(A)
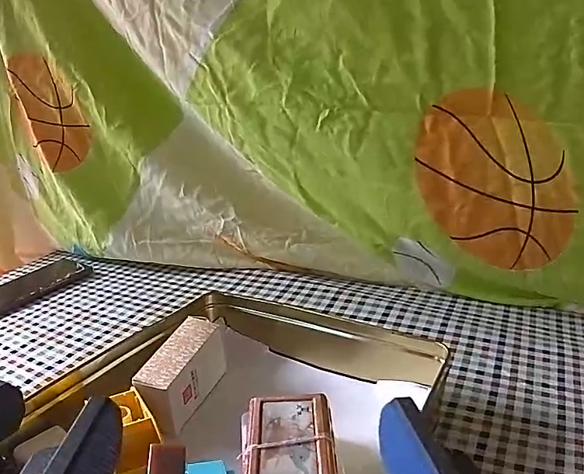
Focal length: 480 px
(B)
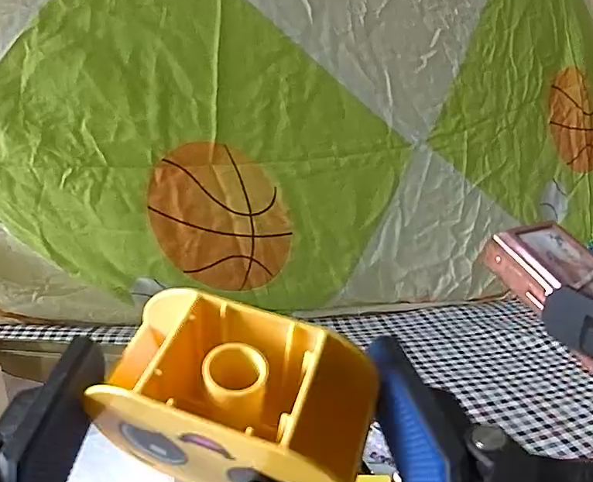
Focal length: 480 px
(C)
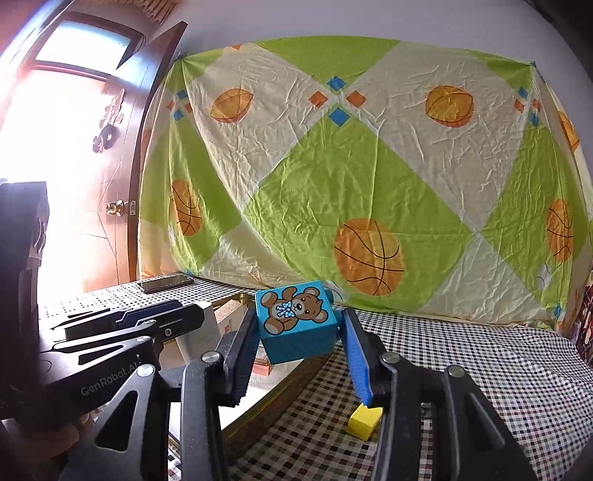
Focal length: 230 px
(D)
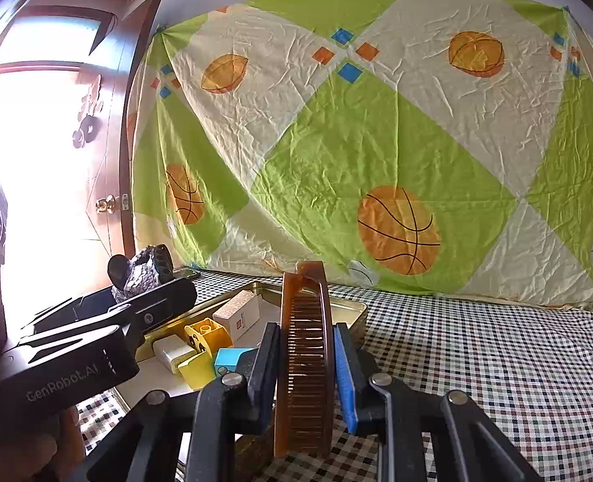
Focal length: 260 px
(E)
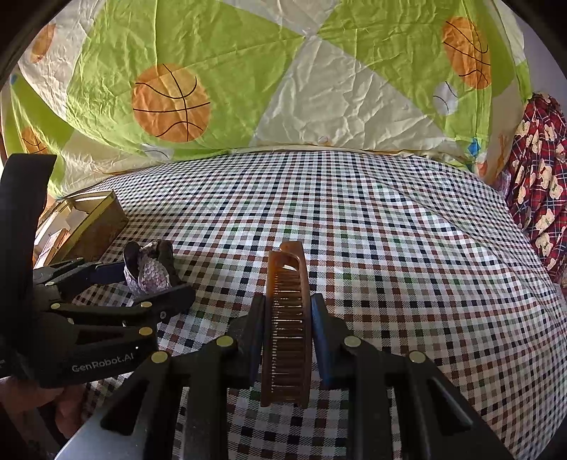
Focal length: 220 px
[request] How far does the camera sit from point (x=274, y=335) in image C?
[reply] I'd say 3.9 inches.
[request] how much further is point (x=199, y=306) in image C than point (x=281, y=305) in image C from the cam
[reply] 1.6 inches behind.
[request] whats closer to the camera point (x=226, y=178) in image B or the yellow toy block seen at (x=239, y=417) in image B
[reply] The yellow toy block seen at (x=239, y=417) in image B, I think.
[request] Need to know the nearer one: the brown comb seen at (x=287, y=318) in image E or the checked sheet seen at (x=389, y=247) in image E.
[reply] The brown comb.
